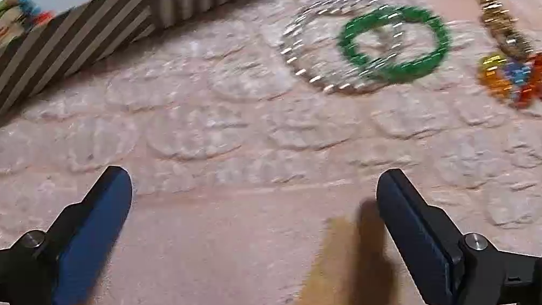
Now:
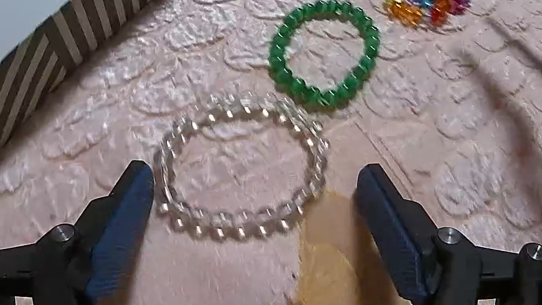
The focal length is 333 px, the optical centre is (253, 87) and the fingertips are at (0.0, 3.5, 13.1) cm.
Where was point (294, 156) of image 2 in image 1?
[340, 185]
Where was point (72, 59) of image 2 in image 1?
[163, 20]
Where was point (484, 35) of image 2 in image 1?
out of view
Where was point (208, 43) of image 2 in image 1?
[298, 49]
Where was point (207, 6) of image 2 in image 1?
[309, 13]
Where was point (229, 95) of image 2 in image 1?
[301, 105]
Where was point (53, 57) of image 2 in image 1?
[145, 12]
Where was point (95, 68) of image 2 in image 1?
[183, 36]
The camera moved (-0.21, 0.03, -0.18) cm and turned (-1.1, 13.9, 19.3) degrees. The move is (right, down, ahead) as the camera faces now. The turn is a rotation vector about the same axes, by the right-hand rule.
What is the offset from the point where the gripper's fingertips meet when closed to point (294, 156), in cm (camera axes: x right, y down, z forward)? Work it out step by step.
In image 1: (340, 185)
Lens distortion: too large to triangulate
Depth by eye ~ 12.7 cm
Right of the camera = (x - centre x) * depth / focal length = (294 - 253) * 12.7 / 333 = 1.6 cm
Down from the camera = (y - centre y) * depth / focal length = (156 - 87) * 12.7 / 333 = 2.6 cm
From the fingertips = (right, down, depth) - fingertips = (1.6, 2.6, 12.7) - (0.0, 3.5, 13.1) = (1.6, -0.9, -0.4) cm
Between the fingers? yes
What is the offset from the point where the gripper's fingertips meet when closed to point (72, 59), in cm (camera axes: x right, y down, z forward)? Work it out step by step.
In image 1: (163, 20)
Lens distortion: too large to triangulate
Depth by eye ~ 14.4 cm
Right of the camera ~ -8.8 cm
Down from the camera ~ -1.4 cm
From the fingertips = (right, down, depth) - fingertips = (-8.8, -1.4, 14.4) - (0.0, 3.5, 13.1) = (-8.8, -4.9, 1.3) cm
Between the fingers? no
